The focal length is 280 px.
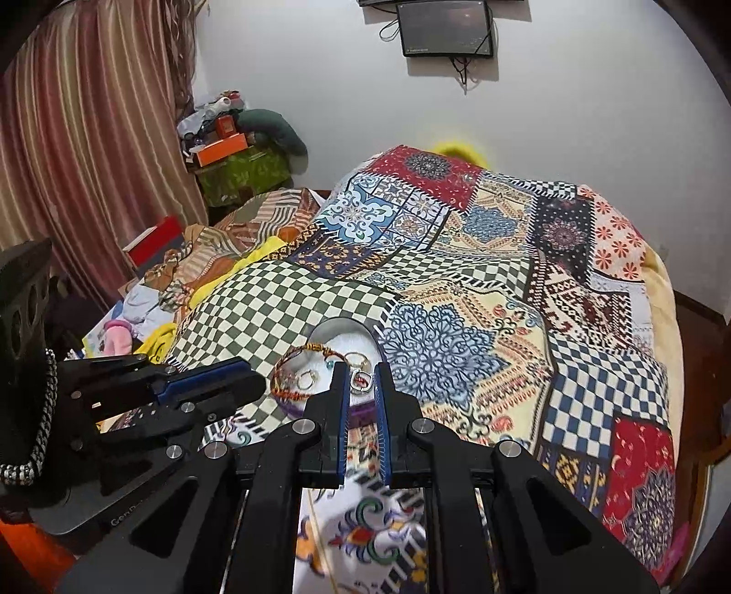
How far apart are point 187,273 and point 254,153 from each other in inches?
37.83

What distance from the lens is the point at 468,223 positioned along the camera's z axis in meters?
0.51

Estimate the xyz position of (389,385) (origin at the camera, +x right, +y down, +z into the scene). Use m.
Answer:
(0.012, 0.031, 0.100)

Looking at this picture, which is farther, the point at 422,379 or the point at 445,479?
the point at 422,379

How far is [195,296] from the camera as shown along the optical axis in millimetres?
482

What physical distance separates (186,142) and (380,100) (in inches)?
46.73

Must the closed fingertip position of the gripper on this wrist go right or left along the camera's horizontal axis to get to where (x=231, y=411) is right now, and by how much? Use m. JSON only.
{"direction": "left", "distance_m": 0.065}

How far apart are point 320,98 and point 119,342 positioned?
4.807 feet

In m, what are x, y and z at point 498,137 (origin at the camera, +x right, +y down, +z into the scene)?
(0.640, -0.740, 0.996)

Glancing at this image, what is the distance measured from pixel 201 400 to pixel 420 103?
1.41m

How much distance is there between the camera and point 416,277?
366 millimetres

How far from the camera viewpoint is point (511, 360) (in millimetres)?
210

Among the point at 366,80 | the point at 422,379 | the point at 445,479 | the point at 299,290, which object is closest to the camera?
the point at 445,479

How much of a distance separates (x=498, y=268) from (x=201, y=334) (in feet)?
1.25

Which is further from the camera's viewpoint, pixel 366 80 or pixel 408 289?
pixel 366 80

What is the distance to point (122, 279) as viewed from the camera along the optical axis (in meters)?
1.26

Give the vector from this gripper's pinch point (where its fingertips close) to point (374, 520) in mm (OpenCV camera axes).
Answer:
(11, 100, 9)

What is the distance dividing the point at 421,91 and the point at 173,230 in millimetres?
1286

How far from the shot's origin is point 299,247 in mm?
428

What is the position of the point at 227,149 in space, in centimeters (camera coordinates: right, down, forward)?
(-67.8, -80.6, 122.5)

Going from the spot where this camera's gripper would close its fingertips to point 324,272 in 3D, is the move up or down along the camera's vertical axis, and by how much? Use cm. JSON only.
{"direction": "up", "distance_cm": 7.6}

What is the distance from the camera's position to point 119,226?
1.19 m

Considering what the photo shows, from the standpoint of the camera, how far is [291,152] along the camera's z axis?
151.8 centimetres

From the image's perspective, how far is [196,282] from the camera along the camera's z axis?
722mm

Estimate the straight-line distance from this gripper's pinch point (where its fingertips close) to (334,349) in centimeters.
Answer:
12.4

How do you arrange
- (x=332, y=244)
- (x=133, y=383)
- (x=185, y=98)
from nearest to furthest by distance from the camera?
(x=133, y=383), (x=332, y=244), (x=185, y=98)

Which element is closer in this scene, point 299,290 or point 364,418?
point 364,418
